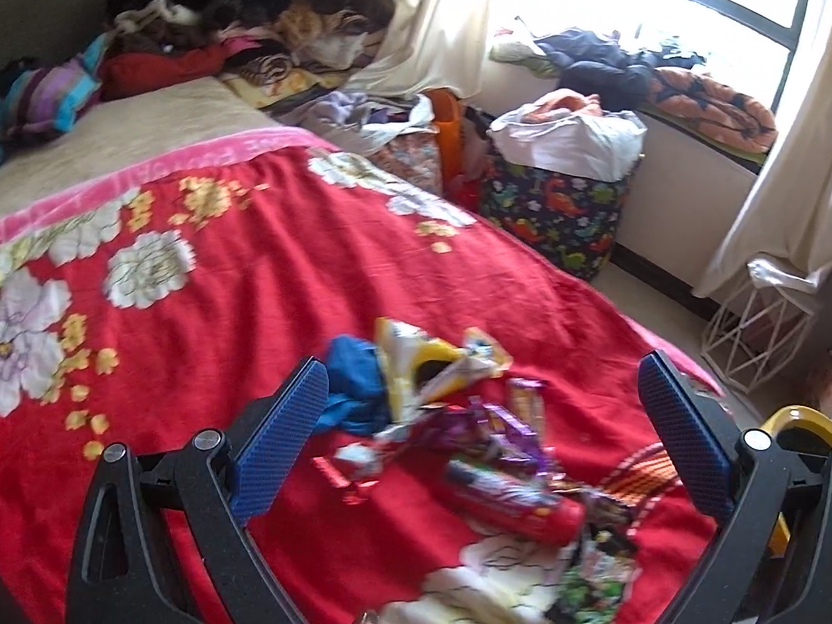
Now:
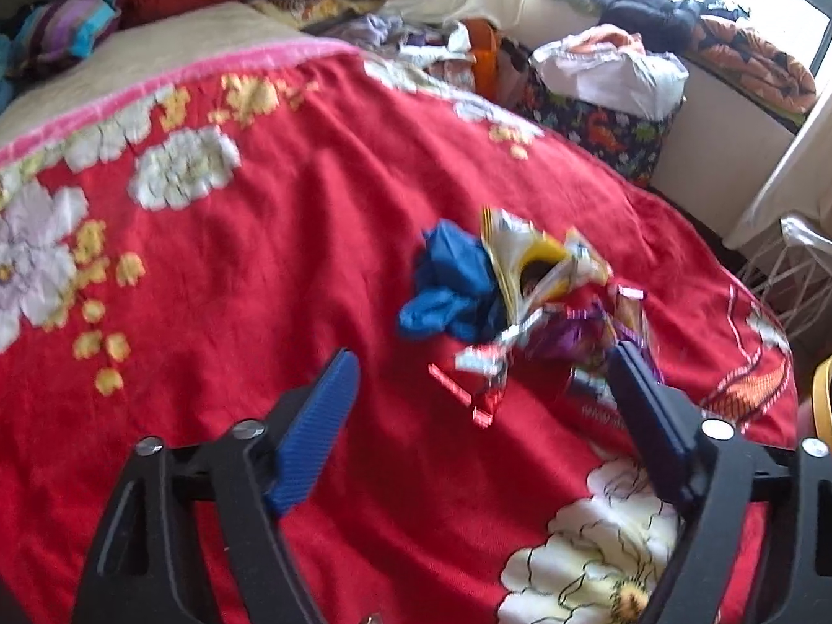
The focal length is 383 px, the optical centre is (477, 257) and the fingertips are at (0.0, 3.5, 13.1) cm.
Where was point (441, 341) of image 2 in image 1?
[334, 435]
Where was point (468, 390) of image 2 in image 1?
[348, 476]
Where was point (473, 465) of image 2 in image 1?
[356, 532]
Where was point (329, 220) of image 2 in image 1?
[257, 327]
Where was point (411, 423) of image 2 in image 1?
[309, 497]
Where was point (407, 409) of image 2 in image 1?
[307, 486]
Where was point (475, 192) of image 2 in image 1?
[388, 294]
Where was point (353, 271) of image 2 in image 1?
[272, 373]
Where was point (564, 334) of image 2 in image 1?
[448, 427]
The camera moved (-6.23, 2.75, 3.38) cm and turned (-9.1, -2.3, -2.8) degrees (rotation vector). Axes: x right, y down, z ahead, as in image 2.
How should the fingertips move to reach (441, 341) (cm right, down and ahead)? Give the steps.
Match in image 1: (334, 435)
Lens distortion: too large to triangulate
Estimated depth ≈ 17.8 cm
Right of the camera = (x - centre x) × depth / focal length = (441 - 477) × 17.8 / 383 = -1.7 cm
Down from the camera = (y - centre y) × depth / focal length = (341 - 257) × 17.8 / 383 = 3.9 cm
Offset = (right, down, depth) - fingertips = (-1.7, 3.9, 17.8) - (0.0, 3.5, 13.1) = (-1.7, 0.4, 4.7) cm
Between the fingers? no
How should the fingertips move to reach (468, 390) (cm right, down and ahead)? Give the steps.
Match in image 1: (348, 476)
Lens distortion: too large to triangulate
Estimated depth ≈ 15.8 cm
Right of the camera ≈ -0.4 cm
Down from the camera ≈ 5.8 cm
Offset = (right, down, depth) - fingertips = (-0.4, 5.8, 15.8) - (0.0, 3.5, 13.1) = (-0.4, 2.3, 2.7) cm
Between the fingers? no
